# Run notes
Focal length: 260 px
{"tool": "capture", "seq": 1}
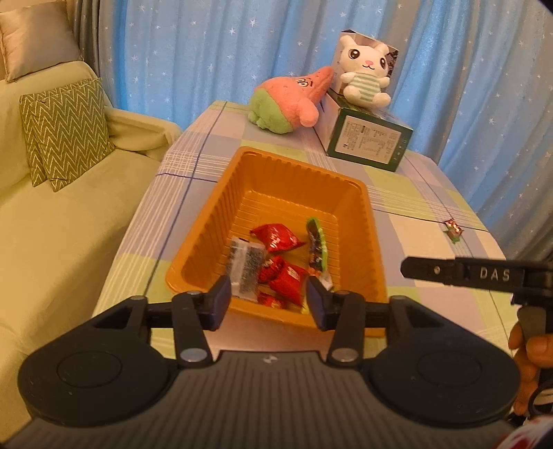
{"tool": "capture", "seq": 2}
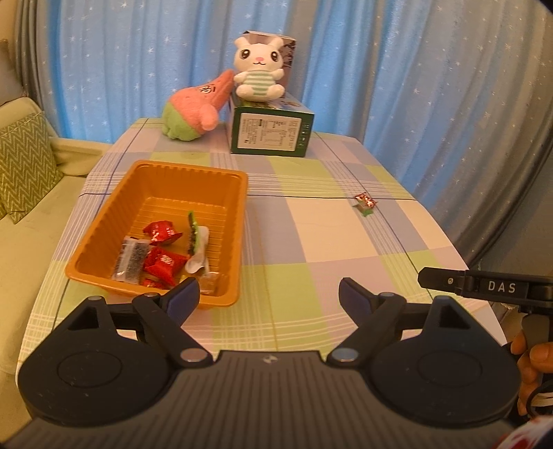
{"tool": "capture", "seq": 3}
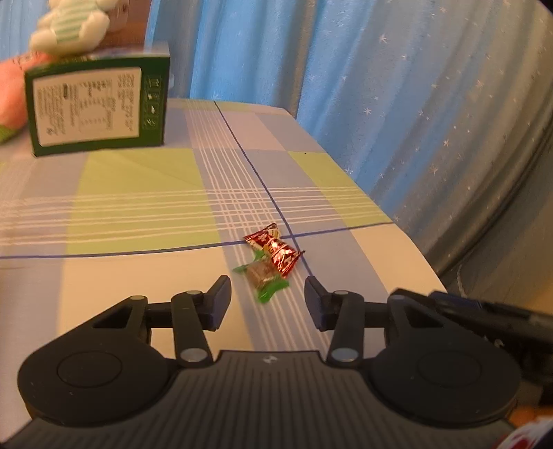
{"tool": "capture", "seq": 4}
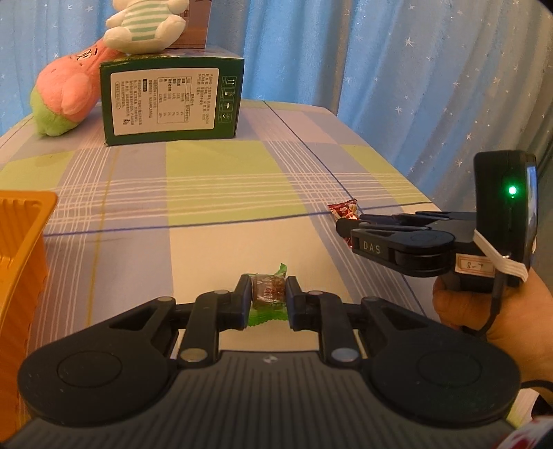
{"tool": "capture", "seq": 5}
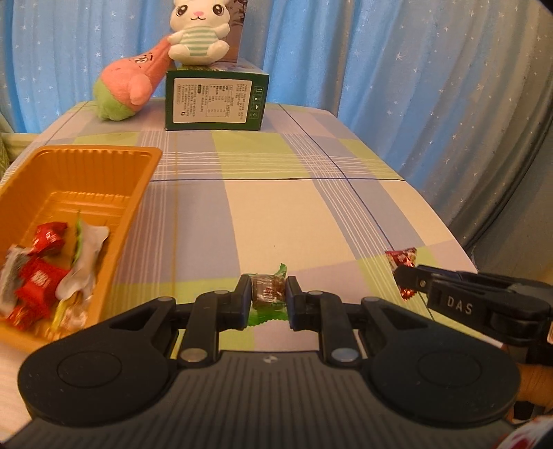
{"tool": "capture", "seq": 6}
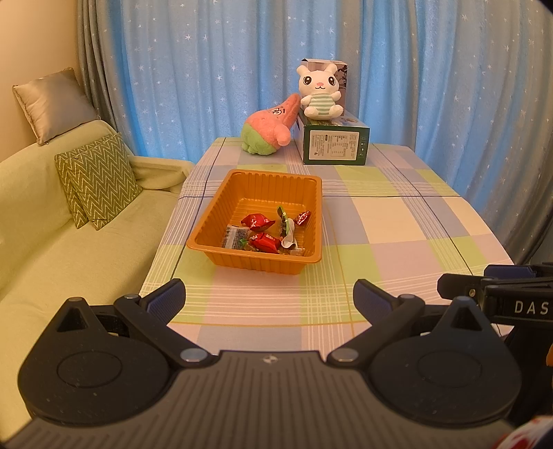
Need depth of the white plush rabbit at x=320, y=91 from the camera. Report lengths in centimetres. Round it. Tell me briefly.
68 centimeters from the camera.

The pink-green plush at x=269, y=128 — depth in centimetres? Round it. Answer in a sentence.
It's roughly 76 centimeters from the lens.

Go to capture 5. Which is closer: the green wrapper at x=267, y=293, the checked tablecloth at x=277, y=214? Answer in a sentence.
The nearer one is the green wrapper.

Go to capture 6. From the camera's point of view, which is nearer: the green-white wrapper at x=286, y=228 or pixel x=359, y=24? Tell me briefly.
The green-white wrapper at x=286, y=228.

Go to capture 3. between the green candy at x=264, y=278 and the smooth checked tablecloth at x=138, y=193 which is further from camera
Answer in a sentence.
The smooth checked tablecloth is further away.

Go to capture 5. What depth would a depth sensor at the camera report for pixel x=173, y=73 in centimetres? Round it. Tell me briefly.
Looks like 40 centimeters.

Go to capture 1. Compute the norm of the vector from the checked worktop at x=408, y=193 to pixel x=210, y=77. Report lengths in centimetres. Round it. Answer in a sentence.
I get 85 centimeters.

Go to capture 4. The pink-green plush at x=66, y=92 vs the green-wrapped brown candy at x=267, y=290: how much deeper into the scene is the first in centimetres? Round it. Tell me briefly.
Something like 13 centimeters.

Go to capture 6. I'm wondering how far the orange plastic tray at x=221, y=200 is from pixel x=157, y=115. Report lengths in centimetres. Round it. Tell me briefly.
Just about 105 centimeters.

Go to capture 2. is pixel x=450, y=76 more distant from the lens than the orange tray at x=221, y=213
Yep.

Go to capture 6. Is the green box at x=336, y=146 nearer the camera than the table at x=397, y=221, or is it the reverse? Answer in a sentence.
That's the table.

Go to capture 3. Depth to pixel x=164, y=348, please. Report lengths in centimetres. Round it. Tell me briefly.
15 centimeters, roughly.

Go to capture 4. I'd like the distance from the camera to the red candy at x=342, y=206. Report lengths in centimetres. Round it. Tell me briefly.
29 centimeters, roughly.

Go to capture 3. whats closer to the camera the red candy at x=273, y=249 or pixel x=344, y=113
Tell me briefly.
Should be the red candy at x=273, y=249.

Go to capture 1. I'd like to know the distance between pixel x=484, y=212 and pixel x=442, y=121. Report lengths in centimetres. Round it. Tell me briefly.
Somewhere around 56 centimeters.

